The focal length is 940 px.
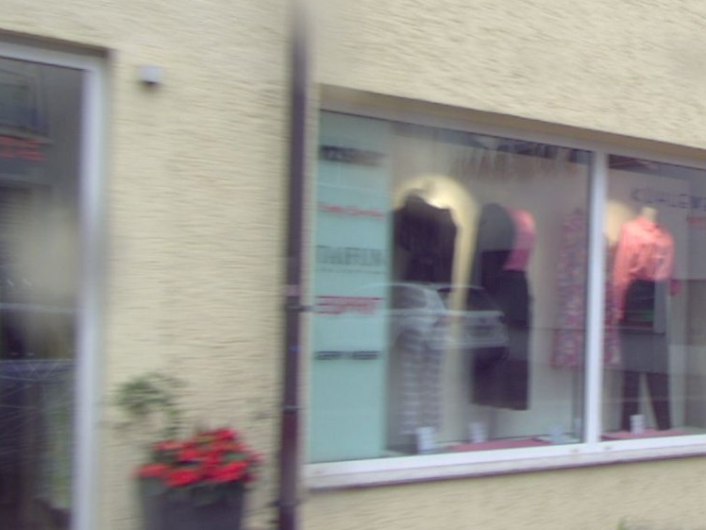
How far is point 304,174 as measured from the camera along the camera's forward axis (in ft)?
13.6

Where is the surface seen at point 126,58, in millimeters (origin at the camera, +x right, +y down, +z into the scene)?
(-891, -803, 4098)

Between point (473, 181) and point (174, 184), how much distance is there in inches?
87.1

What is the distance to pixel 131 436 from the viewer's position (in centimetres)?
401

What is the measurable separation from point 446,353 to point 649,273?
1537mm

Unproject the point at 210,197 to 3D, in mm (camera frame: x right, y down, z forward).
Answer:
(-589, -274, 4233)

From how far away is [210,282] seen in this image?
4.21 m

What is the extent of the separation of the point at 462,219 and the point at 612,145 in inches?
39.6

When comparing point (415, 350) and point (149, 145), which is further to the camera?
point (415, 350)

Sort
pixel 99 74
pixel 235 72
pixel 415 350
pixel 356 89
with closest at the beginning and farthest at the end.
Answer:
1. pixel 99 74
2. pixel 235 72
3. pixel 356 89
4. pixel 415 350

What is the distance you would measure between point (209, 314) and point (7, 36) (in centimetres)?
129

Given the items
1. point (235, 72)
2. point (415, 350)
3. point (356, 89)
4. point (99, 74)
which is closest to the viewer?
point (99, 74)

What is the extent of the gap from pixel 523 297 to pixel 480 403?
703mm

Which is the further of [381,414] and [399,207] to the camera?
[399,207]

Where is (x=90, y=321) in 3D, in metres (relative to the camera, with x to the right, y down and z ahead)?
(-1.02, 0.22, 4.00)

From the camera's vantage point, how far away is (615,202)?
629cm

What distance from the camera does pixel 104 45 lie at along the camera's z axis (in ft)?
13.5

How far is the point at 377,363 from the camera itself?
4738 mm

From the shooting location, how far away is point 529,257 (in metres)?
6.01

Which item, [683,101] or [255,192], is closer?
[255,192]

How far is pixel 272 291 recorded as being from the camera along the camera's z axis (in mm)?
4315

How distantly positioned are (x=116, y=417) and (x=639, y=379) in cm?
366

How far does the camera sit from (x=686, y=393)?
6818mm
